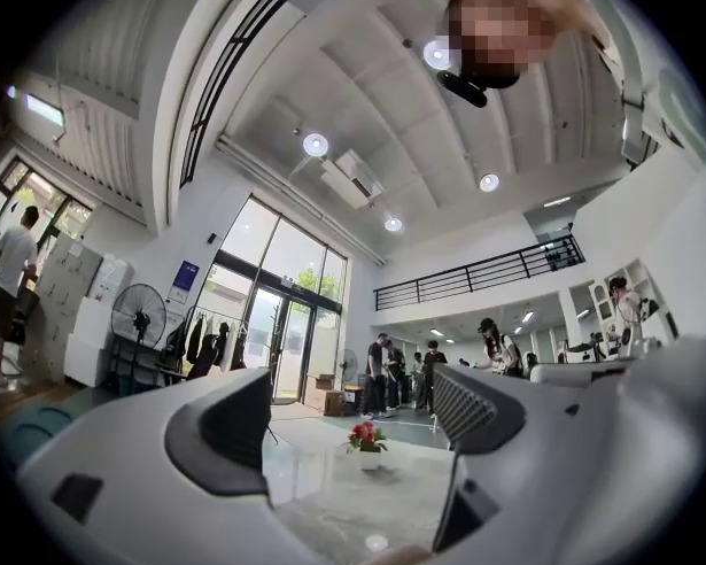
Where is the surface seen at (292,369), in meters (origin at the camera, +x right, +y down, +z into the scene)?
(-1.320, 1.873, 3.403)

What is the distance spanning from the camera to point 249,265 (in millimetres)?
3235

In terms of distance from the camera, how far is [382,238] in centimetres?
654.5

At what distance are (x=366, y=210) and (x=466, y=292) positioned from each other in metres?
3.837

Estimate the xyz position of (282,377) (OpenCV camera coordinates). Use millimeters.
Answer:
(-1457, 1962, 3186)

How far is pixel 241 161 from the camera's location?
2918mm

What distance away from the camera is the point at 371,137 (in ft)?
11.691

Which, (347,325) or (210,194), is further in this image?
(347,325)

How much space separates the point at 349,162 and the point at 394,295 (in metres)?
3.968

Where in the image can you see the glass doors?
(261, 327)

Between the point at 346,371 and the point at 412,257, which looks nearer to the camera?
the point at 346,371

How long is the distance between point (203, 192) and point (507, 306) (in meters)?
6.973

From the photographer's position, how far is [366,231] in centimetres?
620.7

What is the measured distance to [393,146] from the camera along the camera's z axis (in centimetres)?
372.5

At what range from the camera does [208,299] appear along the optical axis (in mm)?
2504

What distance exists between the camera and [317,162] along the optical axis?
398.9cm

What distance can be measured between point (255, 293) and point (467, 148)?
6337 mm

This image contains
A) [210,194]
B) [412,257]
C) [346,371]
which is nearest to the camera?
[210,194]

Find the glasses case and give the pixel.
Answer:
[382,562]
